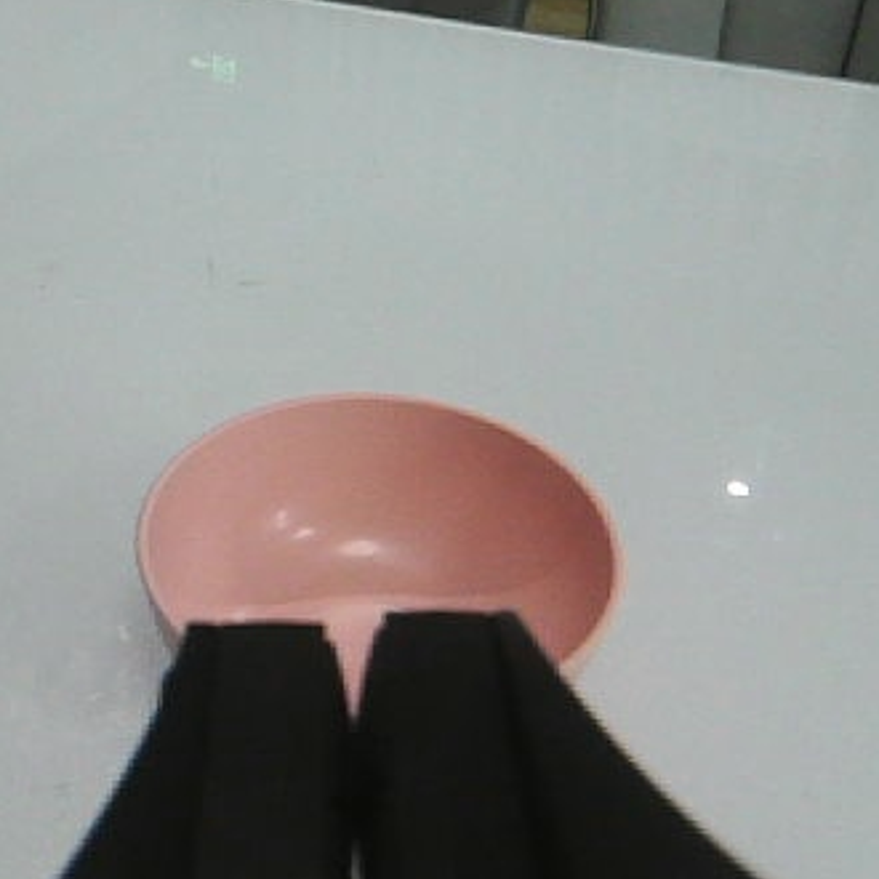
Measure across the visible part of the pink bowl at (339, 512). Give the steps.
True size ≈ 13.2 cm
Edges: (142, 564), (606, 518)
Size in the image = √((606 − 142)² + (564 − 518)²) = 466 px
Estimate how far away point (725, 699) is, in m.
0.398
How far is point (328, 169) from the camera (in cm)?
70.1
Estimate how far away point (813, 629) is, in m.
0.424
